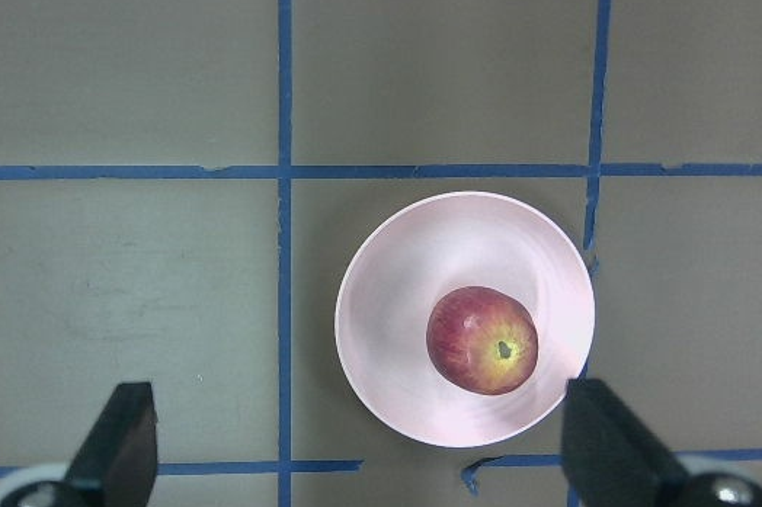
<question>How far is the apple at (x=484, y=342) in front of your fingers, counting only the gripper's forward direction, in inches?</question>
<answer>roughly 11.6 inches</answer>
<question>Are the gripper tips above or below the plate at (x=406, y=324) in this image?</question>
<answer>below</answer>
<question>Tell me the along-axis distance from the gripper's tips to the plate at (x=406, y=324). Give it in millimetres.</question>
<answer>roughly 357 millimetres</answer>
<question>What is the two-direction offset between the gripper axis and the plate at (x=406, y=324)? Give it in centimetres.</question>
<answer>5.7 centimetres to the right / 10.8 centimetres down</answer>
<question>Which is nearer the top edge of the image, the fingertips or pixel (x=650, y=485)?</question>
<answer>the fingertips</answer>
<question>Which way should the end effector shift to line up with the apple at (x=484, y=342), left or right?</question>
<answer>right</answer>
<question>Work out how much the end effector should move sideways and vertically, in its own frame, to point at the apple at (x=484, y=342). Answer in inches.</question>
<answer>4.0 inches to the right / 3.9 inches down</answer>
